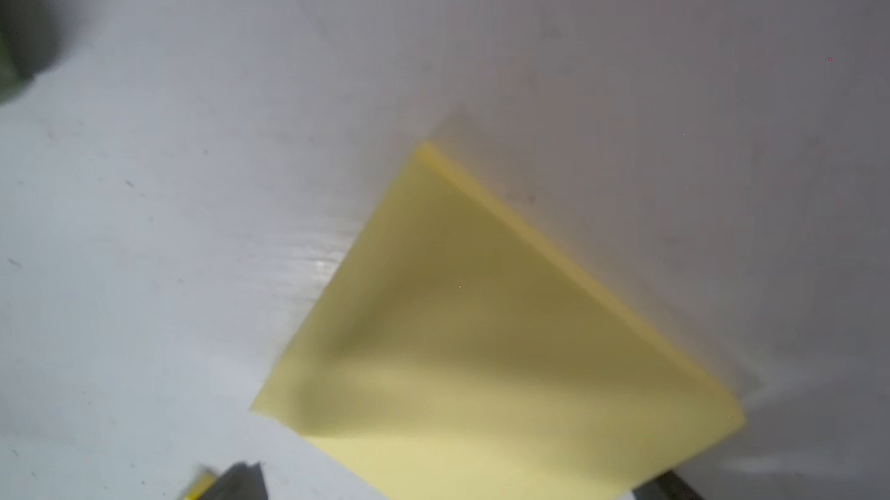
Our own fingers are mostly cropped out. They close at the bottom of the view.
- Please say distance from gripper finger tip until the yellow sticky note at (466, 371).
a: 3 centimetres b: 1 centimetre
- a
